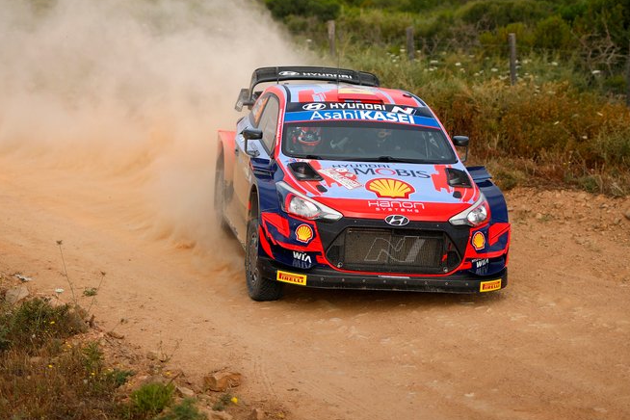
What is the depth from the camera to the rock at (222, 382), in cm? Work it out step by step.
Edges: (202, 381), (241, 381)
Physical span across the view ≈ 25.4 cm
Span in the image = 241 - 202 = 39 px
Focal length ≈ 1050 px
Depth = focal length * physical span / span in the image = 1050 * 25.4 / 39 = 683.8 cm
